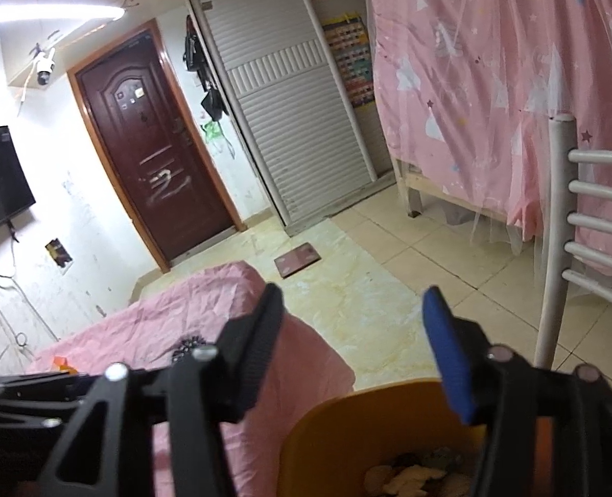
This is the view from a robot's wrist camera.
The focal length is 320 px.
### Give me the depth of the surface at (148, 359). I need it in m. Digits only.
0.33

### What depth does the camera see the surface at (232, 211) at? I need it in m. Digits only.
2.67

### Judging from the image, how far is the surface at (449, 368) from the surface at (172, 99)? I need it in m. Digits only.
2.84

